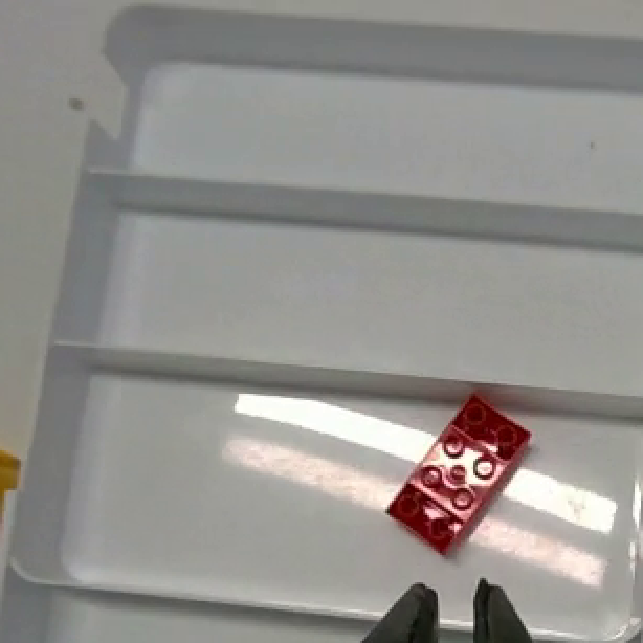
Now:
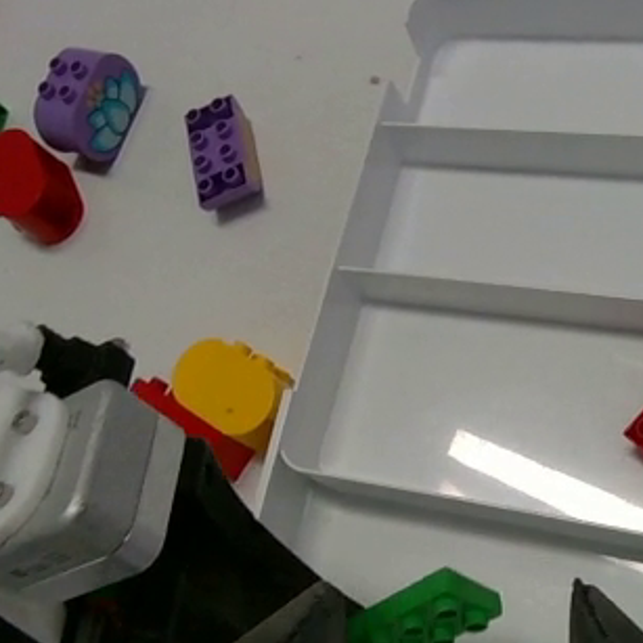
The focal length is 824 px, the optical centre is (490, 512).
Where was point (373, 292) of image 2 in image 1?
[102, 361]
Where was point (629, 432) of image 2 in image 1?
[391, 510]
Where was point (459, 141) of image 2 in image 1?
[181, 188]
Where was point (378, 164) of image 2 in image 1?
[89, 214]
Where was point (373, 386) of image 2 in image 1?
[114, 467]
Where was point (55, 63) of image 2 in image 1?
out of view
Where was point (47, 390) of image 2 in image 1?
moved
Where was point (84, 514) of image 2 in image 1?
moved
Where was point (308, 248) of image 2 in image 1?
[18, 306]
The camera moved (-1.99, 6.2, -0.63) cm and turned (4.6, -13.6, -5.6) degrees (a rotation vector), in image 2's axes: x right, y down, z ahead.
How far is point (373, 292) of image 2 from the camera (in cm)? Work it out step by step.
Same point in image 1: (102, 361)
Lens distortion: small
Corrected for the turn = (102, 361) rotated by (-4.6, 13.6, 5.6) degrees = (335, 413)
Disparity in y = 413 - 292 = 121 px
Pixels from centre = 413 - 512 = -99 px
Depth = (focal length * move down - pixels from centre * move ahead) / disparity = (824 * 6.2 - (-99) * (-0.63)) / 121 = (5108.8 - 62.37) / 121 = 5046.43 / 121 = 41.7 cm
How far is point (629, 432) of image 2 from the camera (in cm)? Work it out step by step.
Same point in image 1: (391, 510)
Lens distortion: small
Corrected for the turn = (391, 510) rotated by (-4.6, 13.6, 5.6) degrees = (585, 576)
Disparity in y = 576 - 432 = 144 px
Pixels from centre = 576 - 512 = 64 px
Depth = (focal length * move down - pixels from centre * move ahead) / disparity = (824 * 6.2 - 64 * (-0.63)) / 144 = (5108.8 - (-40.32)) / 144 = 5149.12 / 144 = 35.8 cm
